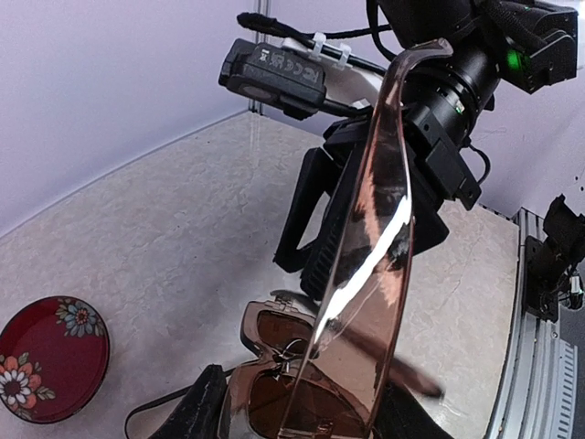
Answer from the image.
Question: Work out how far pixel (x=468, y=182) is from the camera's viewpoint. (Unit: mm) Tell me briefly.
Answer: That's 148mm.

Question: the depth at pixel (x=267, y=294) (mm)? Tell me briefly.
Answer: Maybe 382mm.

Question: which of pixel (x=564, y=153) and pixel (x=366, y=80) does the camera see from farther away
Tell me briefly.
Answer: Pixel (x=564, y=153) is more distant.

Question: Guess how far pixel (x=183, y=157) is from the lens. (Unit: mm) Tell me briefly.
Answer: Approximately 606mm.

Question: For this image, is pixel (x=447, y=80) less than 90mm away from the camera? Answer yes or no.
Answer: No.

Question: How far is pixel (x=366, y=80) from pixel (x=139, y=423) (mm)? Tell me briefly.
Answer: That's roughly 295mm.

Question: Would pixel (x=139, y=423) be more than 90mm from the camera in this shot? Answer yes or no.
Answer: Yes.

